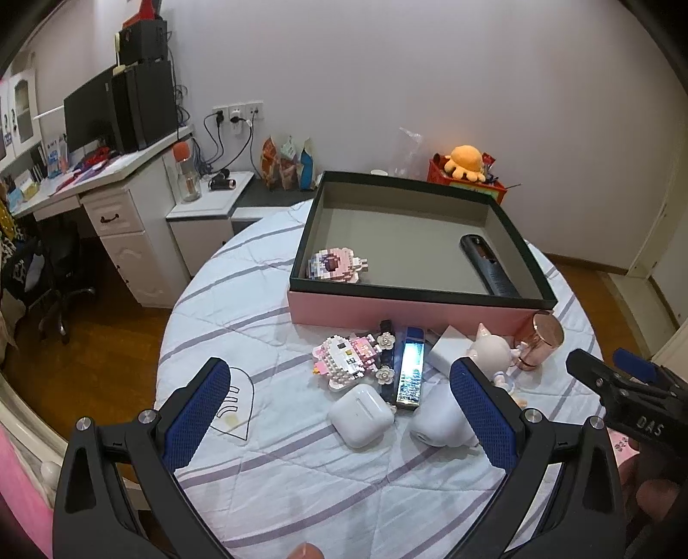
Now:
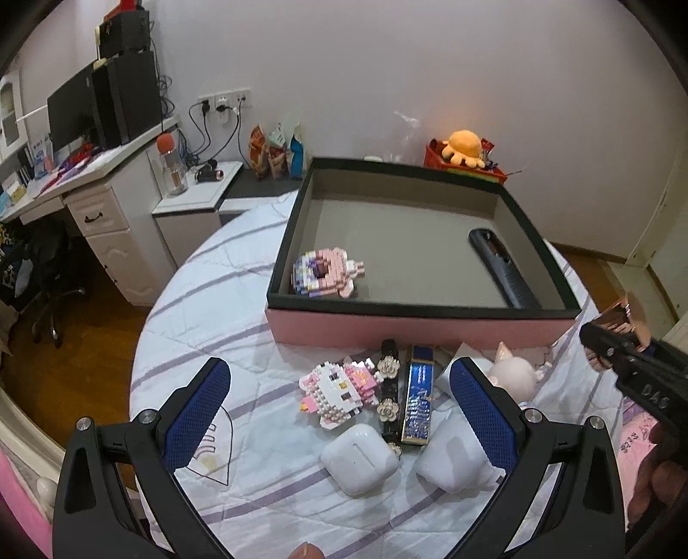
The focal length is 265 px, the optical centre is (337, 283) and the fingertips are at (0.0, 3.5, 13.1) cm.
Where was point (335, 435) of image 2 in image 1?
[341, 395]
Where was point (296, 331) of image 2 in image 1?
[311, 312]
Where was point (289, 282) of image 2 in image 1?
[305, 273]
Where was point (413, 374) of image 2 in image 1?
[407, 350]
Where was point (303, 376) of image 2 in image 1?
[316, 347]
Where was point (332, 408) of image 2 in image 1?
[339, 370]
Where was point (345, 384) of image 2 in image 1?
[351, 351]
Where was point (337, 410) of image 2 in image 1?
[343, 372]
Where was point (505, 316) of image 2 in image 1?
[486, 303]
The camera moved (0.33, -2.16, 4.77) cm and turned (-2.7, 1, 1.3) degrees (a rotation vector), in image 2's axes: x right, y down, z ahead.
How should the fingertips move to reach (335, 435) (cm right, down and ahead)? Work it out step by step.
Match in image 1: (341, 395)
Lens distortion: too large to triangulate
Depth ≈ 16.5 cm
Right of the camera ≈ -0.1 cm
Down from the camera ≈ 10.7 cm
From the fingertips = (right, down, depth) − fingertips = (-0.1, 10.7, 16.5) − (0.0, 3.5, 13.1) = (-0.1, 7.2, 3.4) cm
Would the fingertips close on that exact spot? no
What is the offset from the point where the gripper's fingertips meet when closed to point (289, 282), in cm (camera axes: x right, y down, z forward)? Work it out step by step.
Match in image 1: (305, 273)
Lens distortion: small
With the camera's turn undone = (305, 273) rotated by (2.7, -1, -1.3) degrees = (300, 261)
Shift in y = 261 − 282 = -21 px
Pixels from centre = 261 − 283 = -22 px
Depth = (focal length × move down − pixels from centre × move ahead) / shift = (265 × (-2.16) − (-22) × 4.77) / (-21) = (-572.4 − (-104.94)) / (-21) = -467.46 / (-21) = 22.3 cm
Right of the camera = (x − centre x) × depth / focal length = (289 − 337) × 22.3 / 265 = -4.0 cm
Down from the camera = (y − centre y) × depth / focal length = (282 − 283) × 22.3 / 265 = -0.1 cm
From the fingertips = (right, down, depth) − fingertips = (-4.0, -0.1, 22.3) − (0.0, 3.5, 13.1) = (-4.0, -3.6, 9.2) cm
Would the fingertips close on that exact spot? no
